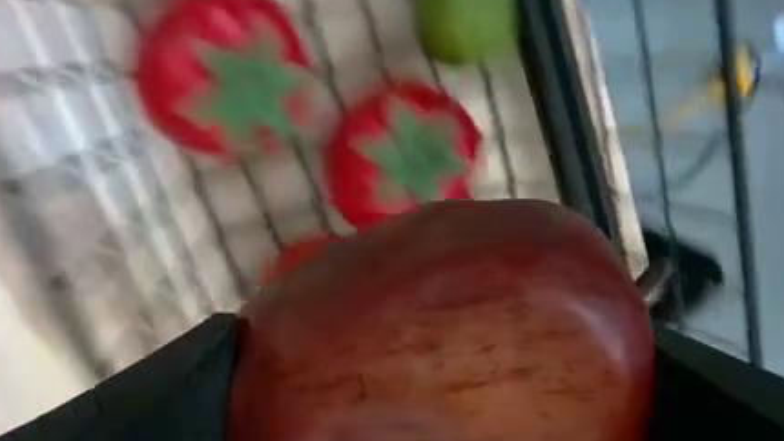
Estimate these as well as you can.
[INFO] the green fruit depth along approach from fingertips: 17.6 centimeters
[INFO] lateral gap from the jaws to the green fruit: 2.5 centimeters right
[INFO] Own-frame vertical TCP shift toward the green fruit: up
